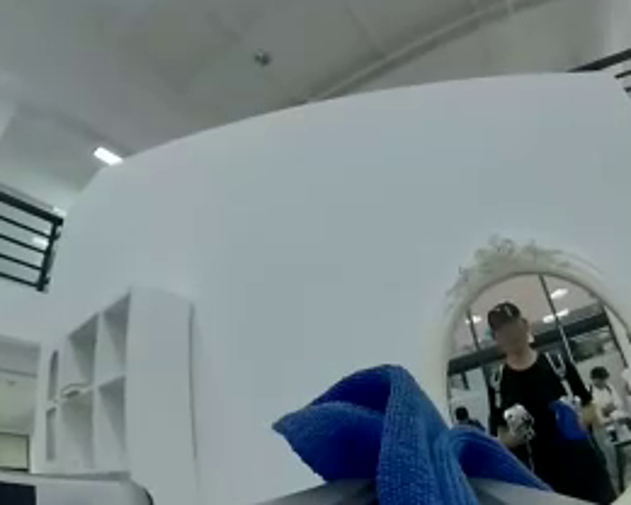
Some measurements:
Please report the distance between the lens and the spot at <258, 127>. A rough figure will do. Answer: 1.79 metres.
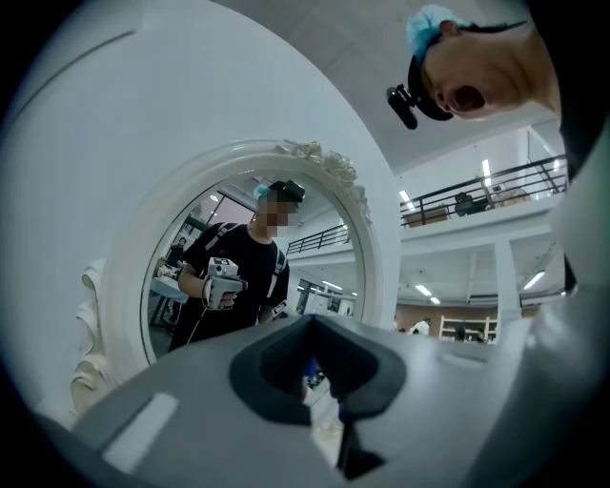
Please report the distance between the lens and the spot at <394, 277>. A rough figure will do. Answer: 0.53 metres.
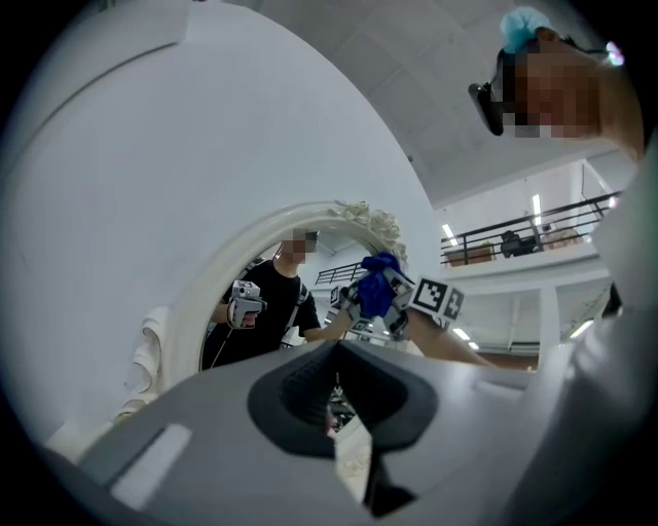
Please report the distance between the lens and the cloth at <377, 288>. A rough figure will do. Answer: 0.37 metres.
